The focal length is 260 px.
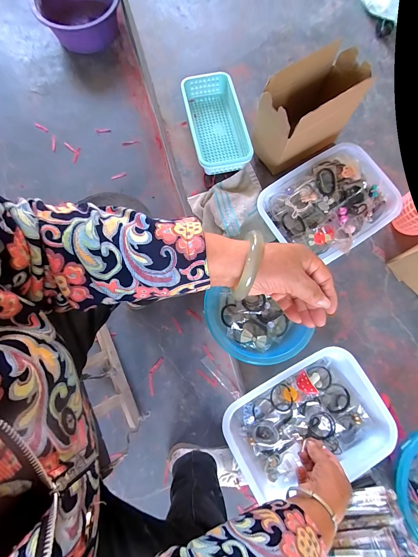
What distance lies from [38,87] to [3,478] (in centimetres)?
122.1

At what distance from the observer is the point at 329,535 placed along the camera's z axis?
0.31 meters

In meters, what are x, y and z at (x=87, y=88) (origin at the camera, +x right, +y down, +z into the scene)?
(-0.446, -0.697, 0.958)

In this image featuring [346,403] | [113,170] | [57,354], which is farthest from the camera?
[113,170]

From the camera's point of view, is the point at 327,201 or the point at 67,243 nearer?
the point at 67,243

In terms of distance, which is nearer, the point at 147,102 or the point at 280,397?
the point at 280,397

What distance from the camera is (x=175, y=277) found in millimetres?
260

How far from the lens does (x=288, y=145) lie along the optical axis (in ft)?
1.84

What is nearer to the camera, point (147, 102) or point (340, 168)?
point (340, 168)

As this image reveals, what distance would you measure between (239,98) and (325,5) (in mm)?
421

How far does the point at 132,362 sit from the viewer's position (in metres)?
0.74

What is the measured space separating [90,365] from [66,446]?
1.710 feet

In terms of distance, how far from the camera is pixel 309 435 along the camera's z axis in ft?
1.51

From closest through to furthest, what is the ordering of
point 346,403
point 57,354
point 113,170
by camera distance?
1. point 57,354
2. point 346,403
3. point 113,170

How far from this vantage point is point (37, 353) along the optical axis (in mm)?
219

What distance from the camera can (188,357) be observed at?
756mm

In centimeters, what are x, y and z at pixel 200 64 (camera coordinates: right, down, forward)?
(-2.4, -60.4, 73.7)

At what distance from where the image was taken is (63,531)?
17.1cm

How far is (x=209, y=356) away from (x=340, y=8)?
1.09 metres

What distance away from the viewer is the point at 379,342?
0.59m

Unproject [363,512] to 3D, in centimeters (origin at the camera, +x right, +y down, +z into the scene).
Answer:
(26.5, 40.3, 45.1)

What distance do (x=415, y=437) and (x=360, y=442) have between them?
97 mm

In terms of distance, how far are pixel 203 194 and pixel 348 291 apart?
1.367 feet
